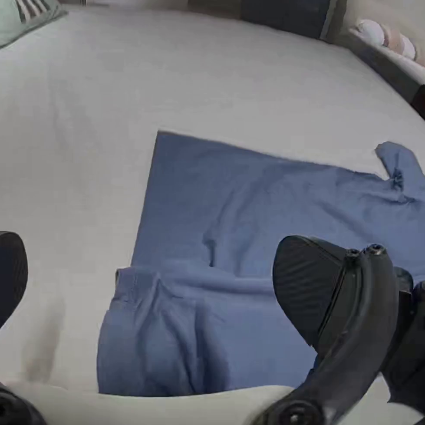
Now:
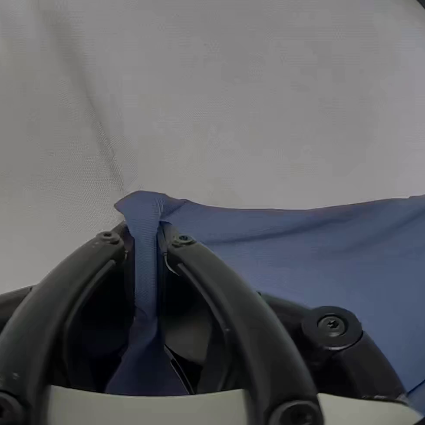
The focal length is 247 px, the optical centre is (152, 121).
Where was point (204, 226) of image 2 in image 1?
[174, 219]
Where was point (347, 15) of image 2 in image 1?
[299, 106]
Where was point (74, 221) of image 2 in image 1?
[103, 211]
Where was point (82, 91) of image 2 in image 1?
[110, 146]
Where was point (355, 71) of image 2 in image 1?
[291, 145]
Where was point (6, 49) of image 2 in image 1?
[58, 112]
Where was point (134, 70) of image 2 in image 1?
[142, 138]
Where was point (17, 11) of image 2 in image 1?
[63, 86]
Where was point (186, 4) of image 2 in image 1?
[178, 100]
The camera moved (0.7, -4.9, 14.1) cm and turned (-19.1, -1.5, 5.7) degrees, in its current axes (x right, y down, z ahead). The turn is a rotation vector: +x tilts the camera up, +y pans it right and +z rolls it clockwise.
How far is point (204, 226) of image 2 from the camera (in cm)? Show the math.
Match in image 1: (174, 219)
Lens distortion: too large to triangulate
Depth: about 14.0 cm
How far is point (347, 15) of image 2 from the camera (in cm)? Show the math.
Match in image 1: (299, 106)
Lens distortion: too large to triangulate
Depth: about 29.9 cm
